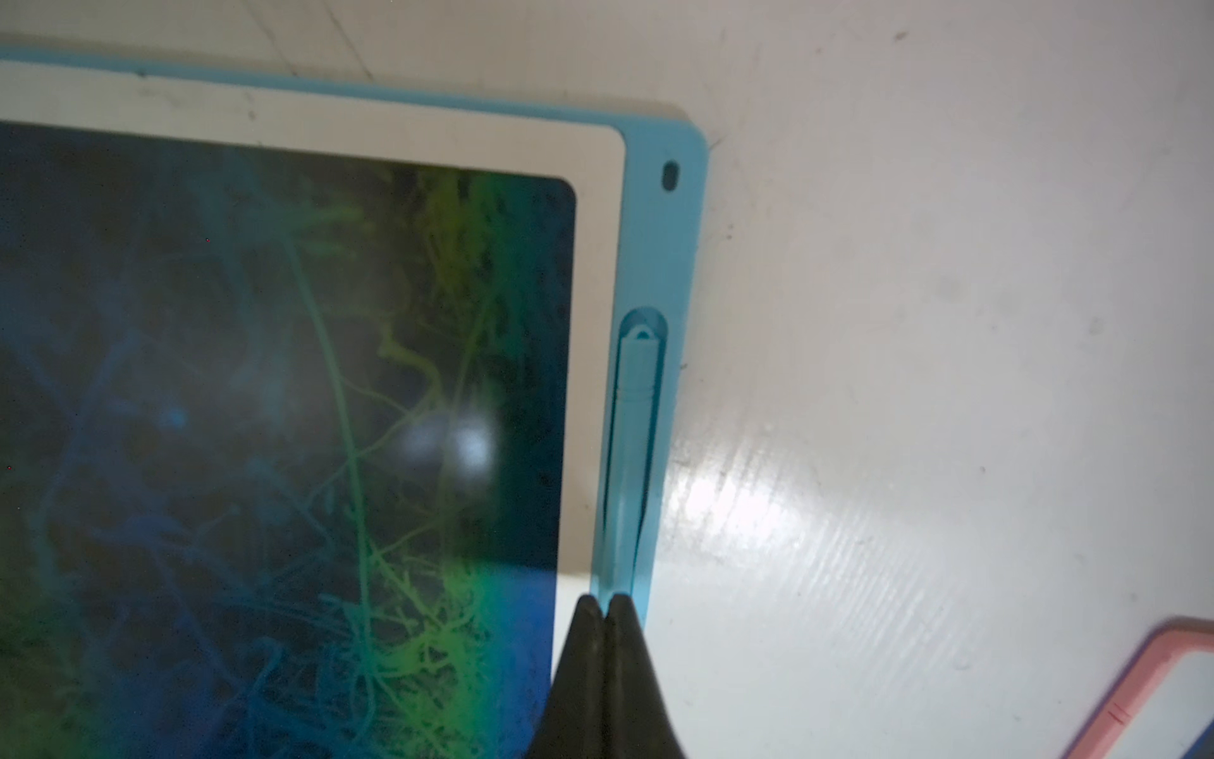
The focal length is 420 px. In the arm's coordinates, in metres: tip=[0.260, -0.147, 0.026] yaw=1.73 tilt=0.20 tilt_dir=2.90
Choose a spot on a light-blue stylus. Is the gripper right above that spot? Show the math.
Light-blue stylus: pixel (634, 419)
Going straight down, the gripper lands at: (600, 577)
Gap right in the picture ≈ 0.007 m
Gap up in the picture ≈ 0.040 m
Picture right, in the arm's axes = (cos(yaw), sin(yaw)) = (cos(1.73), sin(1.73)) = (-0.159, 0.987)
Picture up, in the arm's axes = (-sin(yaw), cos(yaw)) = (-0.987, -0.159)
Move = gap right × picture right + gap up × picture up = 0.007 × (-0.159, 0.987) + 0.040 × (-0.987, -0.159) = (-0.041, 0.001) m
Target = tip + move = (0.260, -0.147) + (-0.041, 0.001) = (0.219, -0.146) m
Distance to move = √((-0.041)² + 0.001²) = 0.041 m
Lined up (within 0.02 m)? 0.041 ≥ 0.02, so no
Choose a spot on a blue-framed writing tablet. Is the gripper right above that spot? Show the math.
Blue-framed writing tablet: pixel (657, 229)
Going straight down, the gripper lands at: (600, 577)
Gap right in the picture ≈ 0.012 m
Gap up in the picture ≈ 0.078 m
Picture right, in the arm's axes = (cos(yaw), sin(yaw)) = (cos(1.73), sin(1.73)) = (-0.159, 0.987)
Picture up, in the arm's axes = (-sin(yaw), cos(yaw)) = (-0.987, -0.159)
Move = gap right × picture right + gap up × picture up = 0.012 × (-0.159, 0.987) + 0.078 × (-0.987, -0.159) = (-0.079, -0.001) m
Target = tip + move = (0.260, -0.147) + (-0.079, -0.001) = (0.181, -0.148) m
Distance to move = √((-0.079)² + (-0.001)²) = 0.079 m
Lined up (within 0.02 m)? 0.079 ≥ 0.02, so no
